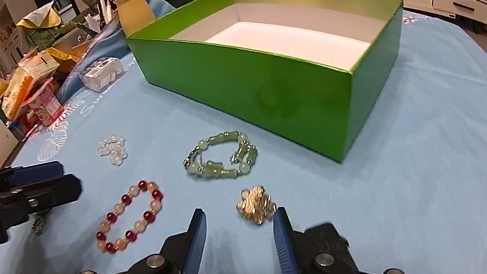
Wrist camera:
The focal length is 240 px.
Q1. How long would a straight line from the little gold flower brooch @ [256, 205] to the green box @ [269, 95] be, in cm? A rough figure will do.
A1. Approximately 7 centimetres.

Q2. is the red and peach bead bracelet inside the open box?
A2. No, it's lying on the blue cloth outside the box.

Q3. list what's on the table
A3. An open green box, a gold ornament, a green bead bracelet, a red and peach bead bracelet, a cluster of clear beads, and some packets and a small box at the back left.

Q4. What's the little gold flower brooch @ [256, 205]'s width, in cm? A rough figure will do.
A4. Approximately 2 centimetres.

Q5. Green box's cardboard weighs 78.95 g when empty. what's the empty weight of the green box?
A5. 78.95 g

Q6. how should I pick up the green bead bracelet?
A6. Grip it lightly by a bead or two on one side and lift slowly so the string doesn't snap or snag.

